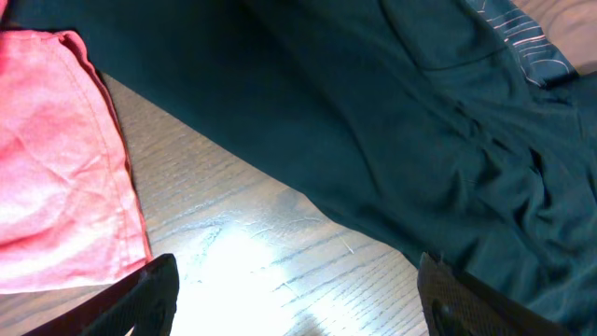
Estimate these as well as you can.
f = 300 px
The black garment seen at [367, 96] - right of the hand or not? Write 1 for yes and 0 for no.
1
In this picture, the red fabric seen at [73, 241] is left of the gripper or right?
left
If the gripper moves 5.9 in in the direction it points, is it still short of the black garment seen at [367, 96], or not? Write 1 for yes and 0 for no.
1
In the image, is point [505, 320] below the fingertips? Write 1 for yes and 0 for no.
1
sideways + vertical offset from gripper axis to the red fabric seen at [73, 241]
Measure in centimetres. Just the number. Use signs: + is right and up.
-17.5, -8.0
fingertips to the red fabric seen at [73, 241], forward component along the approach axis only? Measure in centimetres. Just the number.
11.7
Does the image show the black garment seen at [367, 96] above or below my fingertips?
above
